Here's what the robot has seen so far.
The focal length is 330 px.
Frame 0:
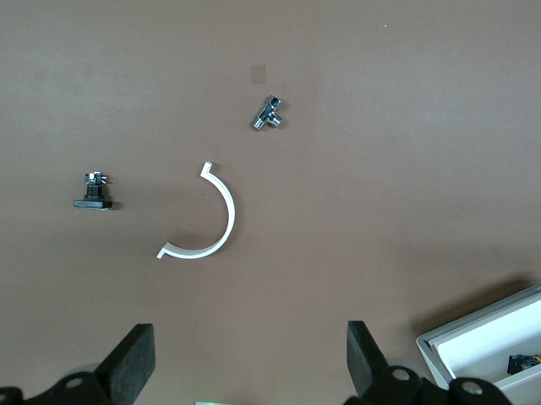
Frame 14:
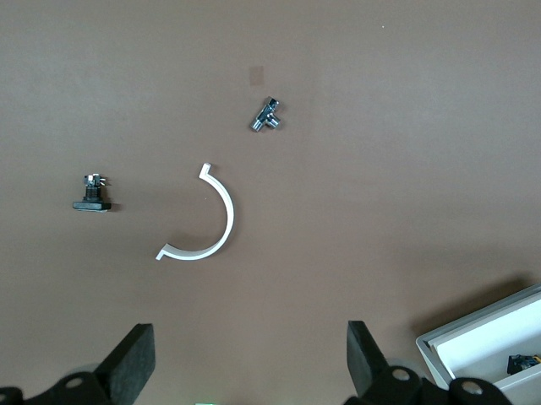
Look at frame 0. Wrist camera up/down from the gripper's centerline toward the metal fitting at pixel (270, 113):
up
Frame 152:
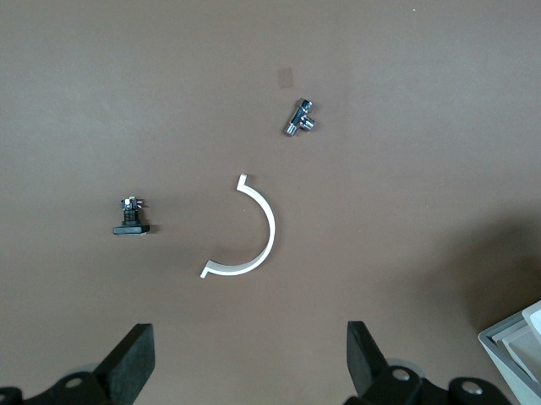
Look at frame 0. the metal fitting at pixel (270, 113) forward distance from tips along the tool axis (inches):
15
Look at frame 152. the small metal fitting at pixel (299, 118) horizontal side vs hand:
right
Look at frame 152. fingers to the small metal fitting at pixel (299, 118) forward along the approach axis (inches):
14
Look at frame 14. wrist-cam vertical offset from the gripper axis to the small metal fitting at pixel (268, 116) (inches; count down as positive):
-7
